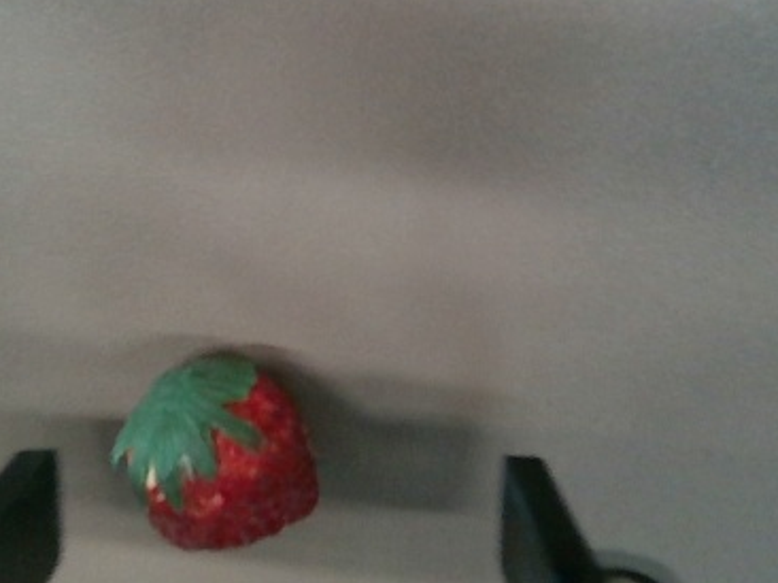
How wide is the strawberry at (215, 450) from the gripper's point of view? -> 3.0cm.
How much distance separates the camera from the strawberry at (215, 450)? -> 13.5cm.
